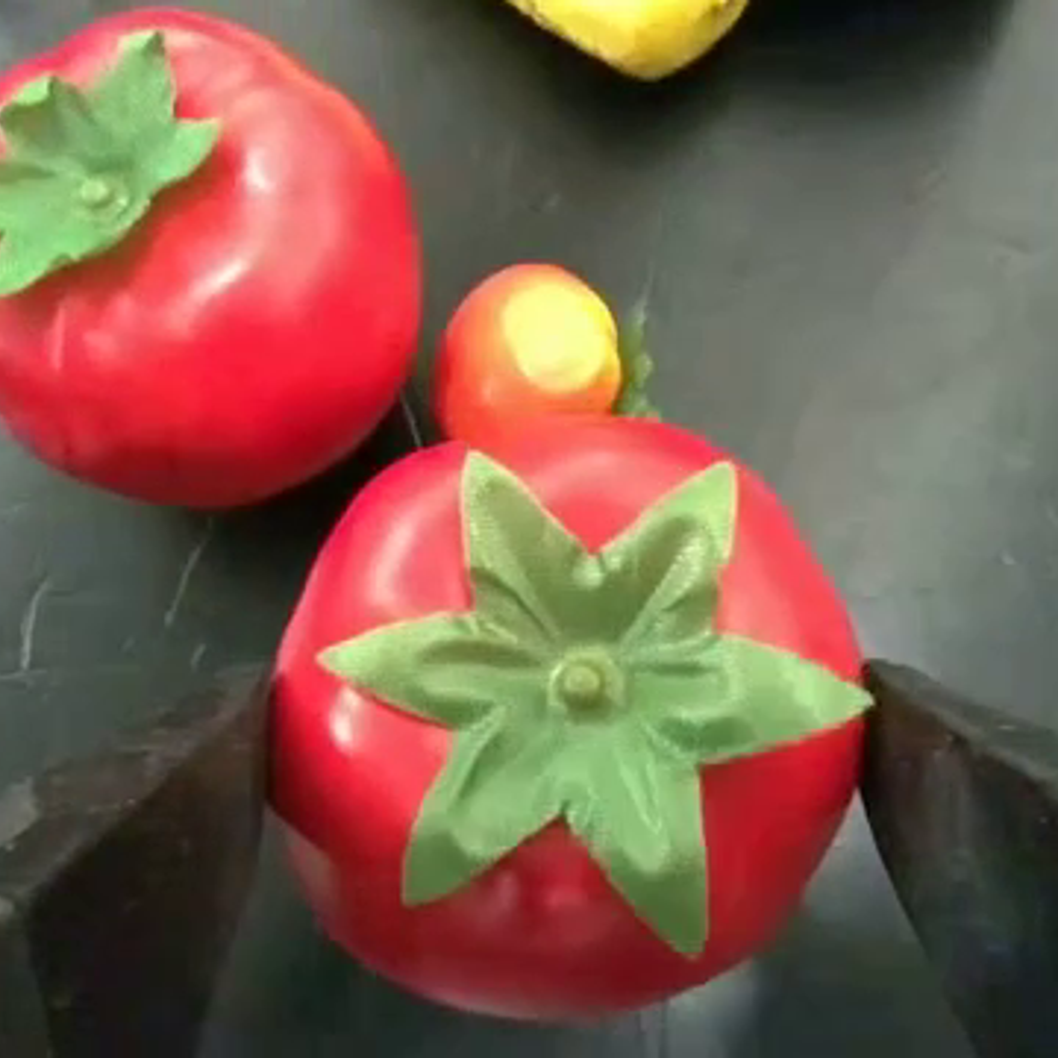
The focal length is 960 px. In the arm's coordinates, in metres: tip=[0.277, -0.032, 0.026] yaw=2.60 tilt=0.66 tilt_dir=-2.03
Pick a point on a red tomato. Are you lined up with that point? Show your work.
Red tomato: at (553, 715)
Going straight down, the gripper lands at: (566, 704)
Error right in the image: about -0.002 m
Error up in the image: about -0.005 m
Image right, in the arm's axes = (cos(yaw), sin(yaw)) = (cos(2.60), sin(2.60)) = (-0.857, 0.516)
Image up, in the arm's axes = (-sin(yaw), cos(yaw)) = (-0.516, -0.857)
Move = error right * image right + error up * image up = -0.002 * (-0.857, 0.516) + (-0.005) * (-0.516, -0.857) = (0.004, 0.003) m
Goal = tip + move = (0.277, -0.032) + (0.004, 0.003) = (0.281, -0.029) m
Distance to move = sqrt(0.004^2 + 0.003^2) = 0.005 m
Lined up (within 0.02 m)? 0.005 < 0.02, so yes
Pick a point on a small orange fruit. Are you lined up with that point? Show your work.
Small orange fruit: at (521, 345)
Going straight down, the gripper lands at: (566, 704)
Error right in the image: about -0.004 m
Error up in the image: about 0.048 m
Image right, in the arm's axes = (cos(yaw), sin(yaw)) = (cos(2.60), sin(2.60)) = (-0.857, 0.516)
Image up, in the arm's axes = (-sin(yaw), cos(yaw)) = (-0.516, -0.857)
Move = error right * image right + error up * image up = -0.004 * (-0.857, 0.516) + 0.048 * (-0.516, -0.857) = (-0.021, -0.043) m
Goal = tip + move = (0.277, -0.032) + (-0.021, -0.043) = (0.256, -0.075) m
Distance to move = sqrt((-0.021)^2 + (-0.043)^2) = 0.048 m
Lined up (within 0.02 m)? 0.048 >= 0.02, so no
